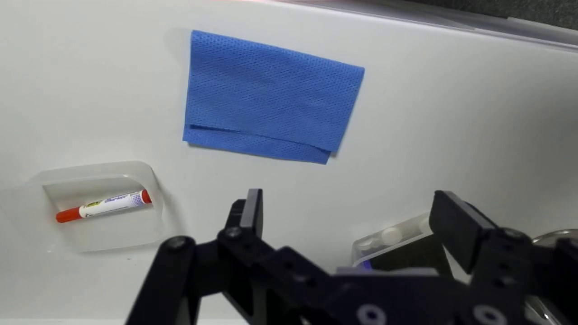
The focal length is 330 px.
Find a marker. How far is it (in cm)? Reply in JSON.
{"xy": [111, 205], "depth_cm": 42.3}
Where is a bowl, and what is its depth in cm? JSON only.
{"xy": [100, 173], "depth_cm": 41.8}
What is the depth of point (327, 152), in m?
0.422
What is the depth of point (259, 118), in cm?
38.6
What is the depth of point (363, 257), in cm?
49.6
